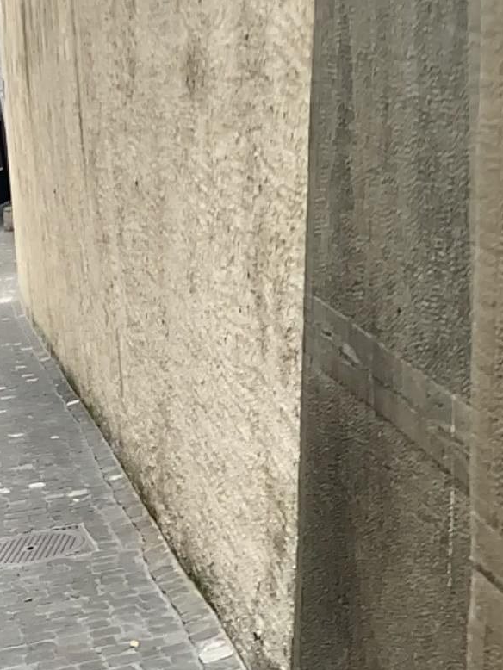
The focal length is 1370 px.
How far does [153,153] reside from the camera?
4776 mm

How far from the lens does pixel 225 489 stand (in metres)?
3.87

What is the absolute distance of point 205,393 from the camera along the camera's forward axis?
13.2 ft

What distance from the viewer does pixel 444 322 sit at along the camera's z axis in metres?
2.03

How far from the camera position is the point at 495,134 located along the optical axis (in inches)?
55.9

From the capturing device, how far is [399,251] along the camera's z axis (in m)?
2.19

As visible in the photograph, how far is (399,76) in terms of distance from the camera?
209cm

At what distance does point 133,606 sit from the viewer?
4624 mm

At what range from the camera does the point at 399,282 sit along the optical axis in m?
2.21
